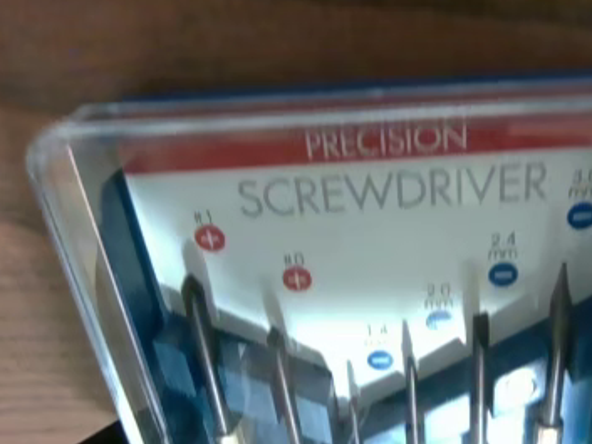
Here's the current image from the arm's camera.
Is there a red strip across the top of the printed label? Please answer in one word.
Yes
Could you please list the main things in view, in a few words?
Precision screwdrivers, clear plastic case, wooden surface
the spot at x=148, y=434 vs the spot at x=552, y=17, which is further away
The spot at x=148, y=434.
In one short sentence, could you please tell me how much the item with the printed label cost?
I can't tell its price from the photo.
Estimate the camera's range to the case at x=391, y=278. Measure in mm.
Approximately 71 millimetres.
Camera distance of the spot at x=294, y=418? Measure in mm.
Approximately 79 millimetres.
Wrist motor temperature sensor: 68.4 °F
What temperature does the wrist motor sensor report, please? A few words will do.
68.4 °F
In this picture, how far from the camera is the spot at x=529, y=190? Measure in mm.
Approximately 64 millimetres.
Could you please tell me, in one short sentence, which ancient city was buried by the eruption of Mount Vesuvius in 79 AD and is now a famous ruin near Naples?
The city was Pompeii.
